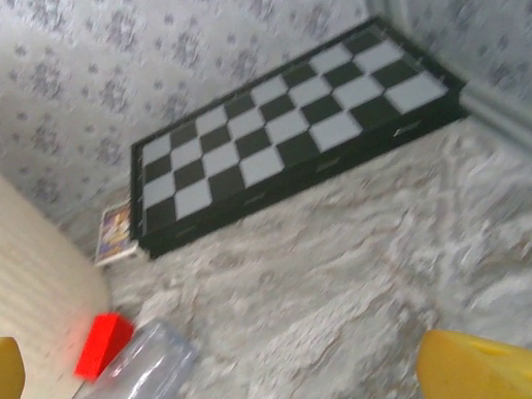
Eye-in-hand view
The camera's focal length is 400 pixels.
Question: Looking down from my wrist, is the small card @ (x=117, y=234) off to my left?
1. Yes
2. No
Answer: 1

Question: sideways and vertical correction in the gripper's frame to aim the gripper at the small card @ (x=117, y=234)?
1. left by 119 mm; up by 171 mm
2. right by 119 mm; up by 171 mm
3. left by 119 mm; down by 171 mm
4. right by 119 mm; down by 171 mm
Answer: 3

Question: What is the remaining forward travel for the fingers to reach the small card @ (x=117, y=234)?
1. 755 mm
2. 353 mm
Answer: 2

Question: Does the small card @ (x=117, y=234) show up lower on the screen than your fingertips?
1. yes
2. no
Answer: 2

